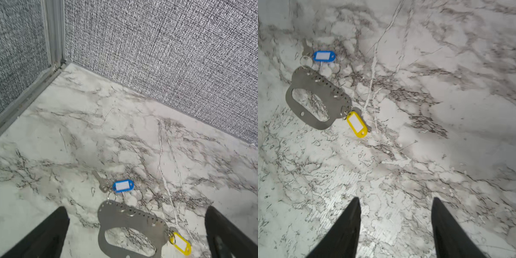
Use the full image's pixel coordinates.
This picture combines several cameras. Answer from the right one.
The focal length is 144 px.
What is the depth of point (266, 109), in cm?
28.7
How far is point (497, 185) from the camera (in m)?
0.207
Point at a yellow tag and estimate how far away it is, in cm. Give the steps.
Position in the image: (356, 124)
Edges: (349, 112), (364, 136)
Span in the image = √((364 − 349)² + (136 − 112)²) = 28 px
Real span ≈ 4.9 cm
Distance from the camera = focal length × real span ÷ span in the image = 144 × 4.9 ÷ 28 = 25.2 cm
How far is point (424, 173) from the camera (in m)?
0.223
